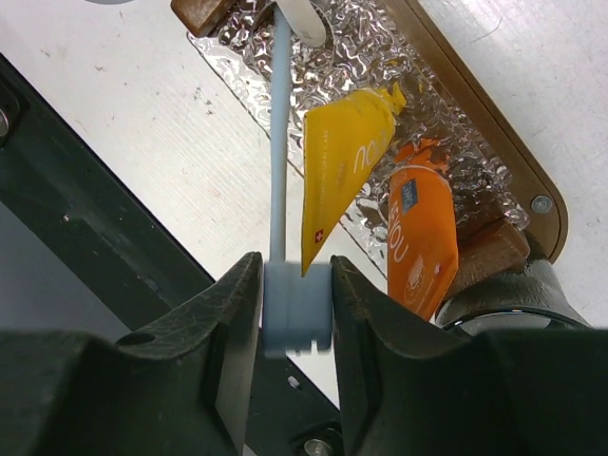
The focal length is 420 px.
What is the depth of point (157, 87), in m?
0.322
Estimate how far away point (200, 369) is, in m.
0.067
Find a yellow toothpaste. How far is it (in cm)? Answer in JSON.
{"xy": [349, 131], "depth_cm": 12.8}
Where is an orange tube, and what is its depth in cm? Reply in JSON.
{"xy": [422, 224], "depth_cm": 14.9}
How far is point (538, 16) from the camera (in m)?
0.232
